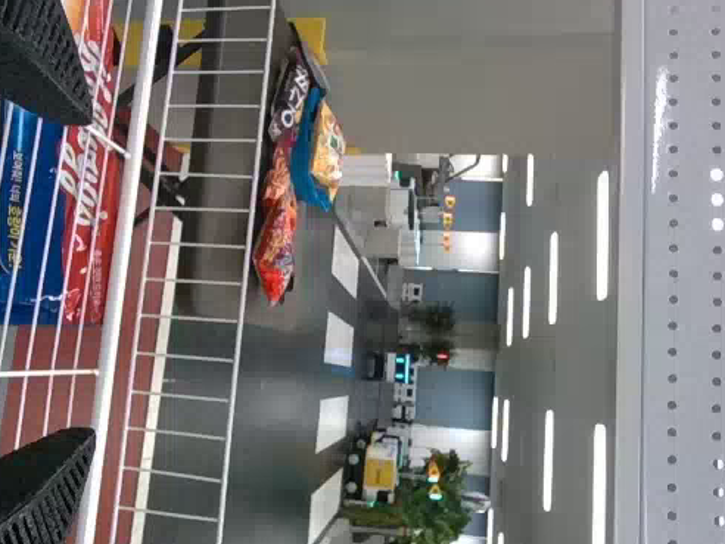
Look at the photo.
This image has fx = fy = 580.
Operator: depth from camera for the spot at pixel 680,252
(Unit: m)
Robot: Its depth is about 0.364 meters.
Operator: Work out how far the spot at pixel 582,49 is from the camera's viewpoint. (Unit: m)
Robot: Approximately 1.574 meters.
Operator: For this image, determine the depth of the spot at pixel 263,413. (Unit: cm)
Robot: 390.2 centimeters from the camera.
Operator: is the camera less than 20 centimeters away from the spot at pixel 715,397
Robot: No.
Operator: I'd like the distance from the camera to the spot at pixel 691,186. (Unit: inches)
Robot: About 14.6 inches from the camera.
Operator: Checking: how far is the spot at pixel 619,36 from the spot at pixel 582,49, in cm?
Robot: It comes to 131.7 centimeters.
